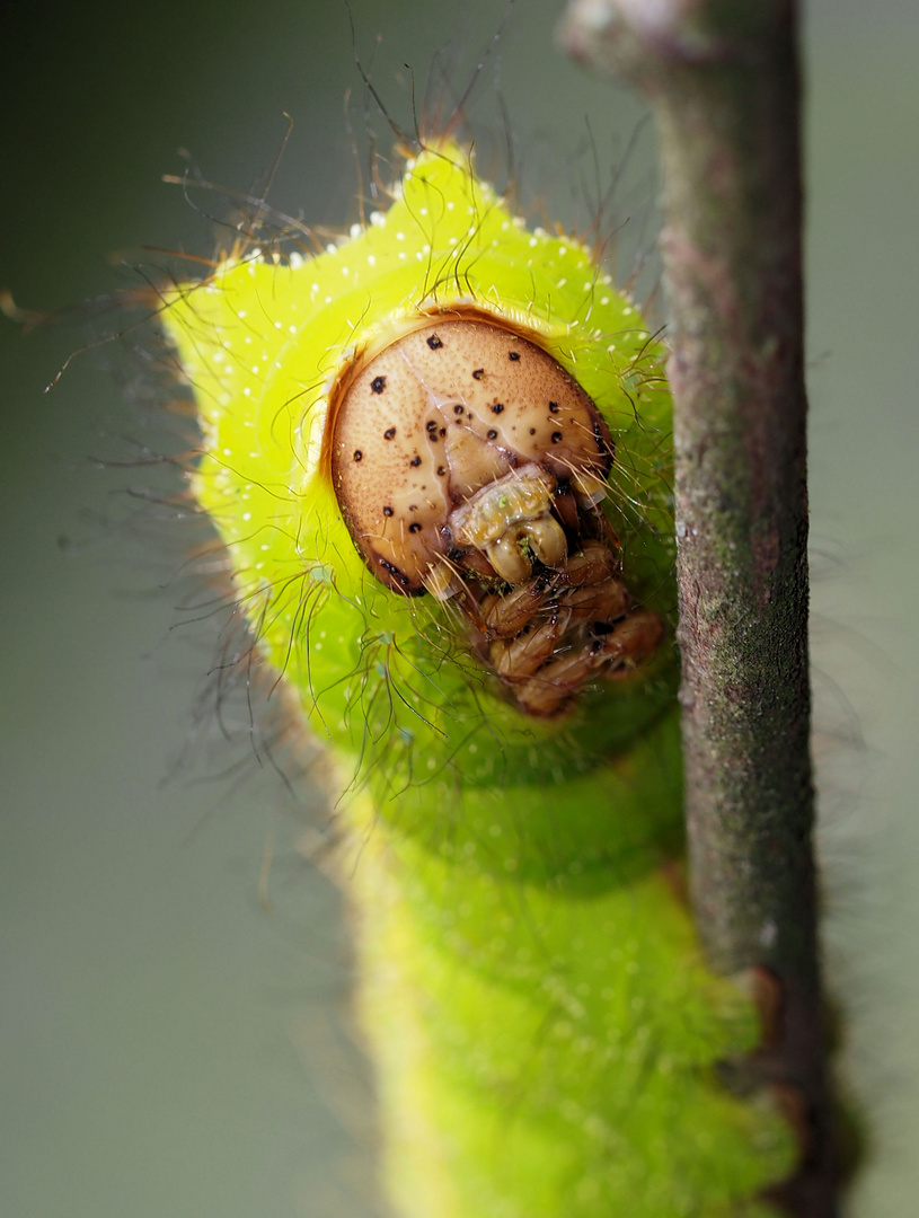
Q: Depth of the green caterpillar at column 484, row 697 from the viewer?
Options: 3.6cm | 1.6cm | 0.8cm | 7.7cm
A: 3.6cm
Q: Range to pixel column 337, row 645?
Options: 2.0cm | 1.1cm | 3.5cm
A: 3.5cm
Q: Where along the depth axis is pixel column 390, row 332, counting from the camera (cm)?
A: 3.2cm
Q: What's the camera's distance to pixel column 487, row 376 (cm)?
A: 3.2cm
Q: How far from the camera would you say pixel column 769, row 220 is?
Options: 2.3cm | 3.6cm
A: 2.3cm
